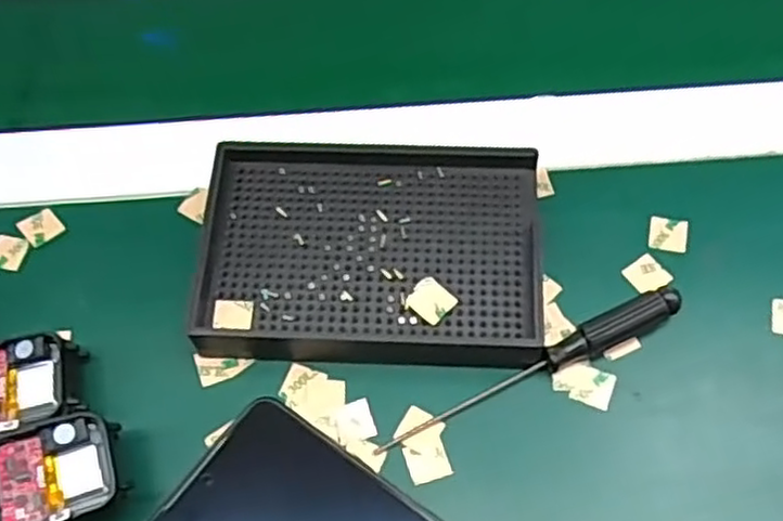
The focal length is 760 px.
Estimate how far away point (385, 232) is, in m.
0.305
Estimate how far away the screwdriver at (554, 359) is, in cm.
29.5
